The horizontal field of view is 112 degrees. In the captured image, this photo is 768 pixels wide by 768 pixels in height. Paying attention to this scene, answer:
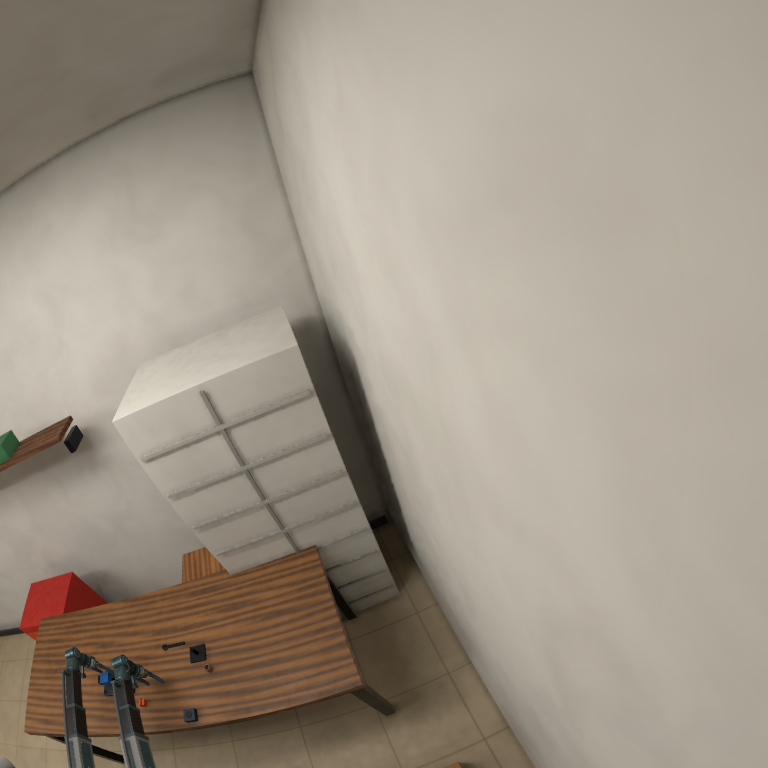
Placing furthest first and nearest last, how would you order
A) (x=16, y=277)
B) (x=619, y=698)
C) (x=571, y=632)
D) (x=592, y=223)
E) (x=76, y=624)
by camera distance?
(x=76, y=624)
(x=16, y=277)
(x=571, y=632)
(x=619, y=698)
(x=592, y=223)

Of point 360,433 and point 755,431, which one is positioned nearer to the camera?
point 755,431

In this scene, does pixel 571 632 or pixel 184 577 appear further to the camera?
pixel 184 577

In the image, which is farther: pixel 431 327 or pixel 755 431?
pixel 431 327

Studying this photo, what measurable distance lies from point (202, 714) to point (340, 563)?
3.687 feet

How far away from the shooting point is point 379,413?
152.6 cm

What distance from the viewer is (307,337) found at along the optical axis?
215.4 cm

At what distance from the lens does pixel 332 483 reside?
5.699 feet

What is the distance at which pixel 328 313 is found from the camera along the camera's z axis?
6.219ft

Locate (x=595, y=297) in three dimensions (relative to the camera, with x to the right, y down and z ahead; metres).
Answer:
(0.161, -0.066, 0.263)

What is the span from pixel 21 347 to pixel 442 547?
94.38 inches

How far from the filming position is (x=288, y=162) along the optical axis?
4.493 feet

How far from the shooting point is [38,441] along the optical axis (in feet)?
4.94

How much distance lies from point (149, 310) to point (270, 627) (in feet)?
5.50

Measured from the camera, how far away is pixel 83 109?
943 millimetres

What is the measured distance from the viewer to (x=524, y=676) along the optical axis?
84.8 cm

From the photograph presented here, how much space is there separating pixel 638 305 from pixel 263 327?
1.59 m

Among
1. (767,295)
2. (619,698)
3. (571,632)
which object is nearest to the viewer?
(767,295)

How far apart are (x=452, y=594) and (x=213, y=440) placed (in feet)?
3.95

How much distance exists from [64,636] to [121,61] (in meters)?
2.89

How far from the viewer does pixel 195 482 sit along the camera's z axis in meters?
1.49

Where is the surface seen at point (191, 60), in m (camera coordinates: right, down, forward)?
(-0.741, -1.245, 1.011)

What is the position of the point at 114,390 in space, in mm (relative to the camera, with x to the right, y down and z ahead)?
(-1532, 37, 1862)
